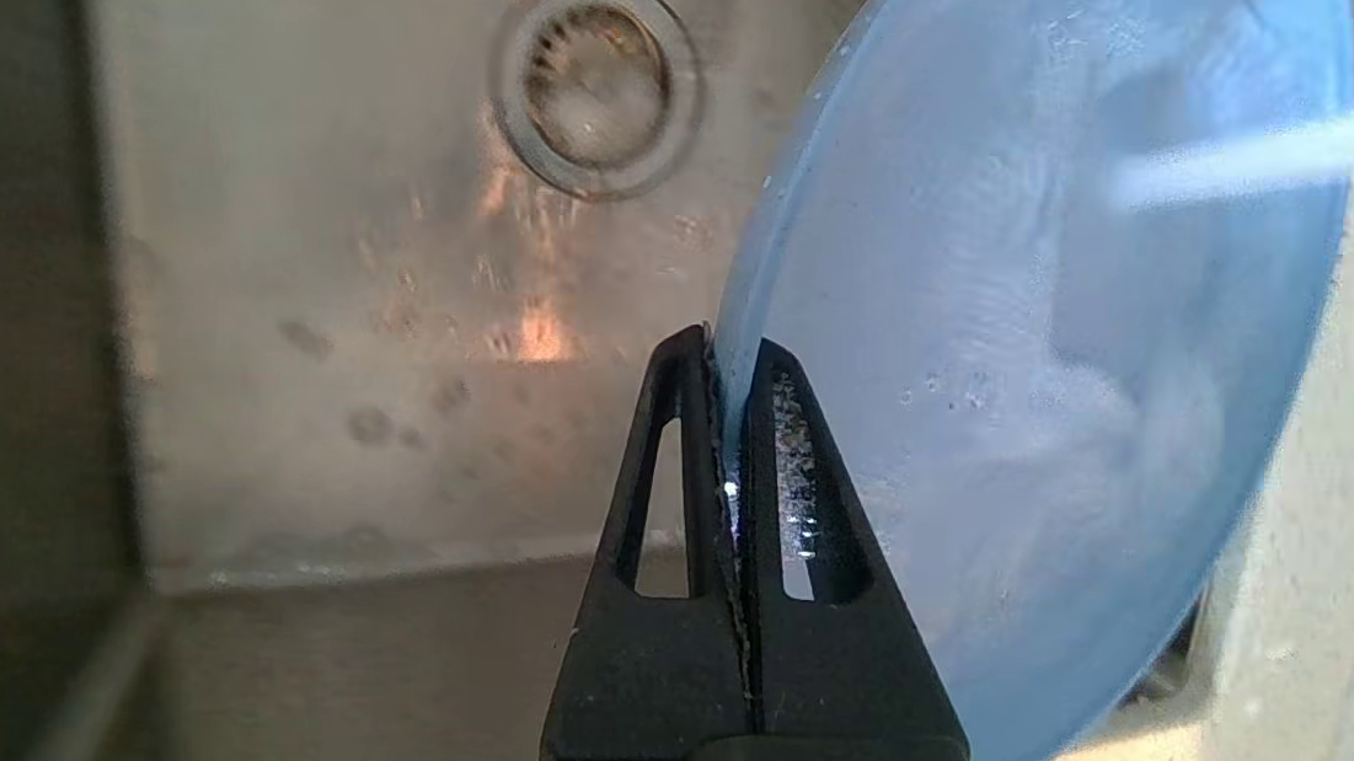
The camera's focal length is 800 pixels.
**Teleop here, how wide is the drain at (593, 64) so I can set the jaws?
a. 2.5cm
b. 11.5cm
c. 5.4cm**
b. 11.5cm

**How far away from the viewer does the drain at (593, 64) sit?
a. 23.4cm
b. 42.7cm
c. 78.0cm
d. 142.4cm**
b. 42.7cm

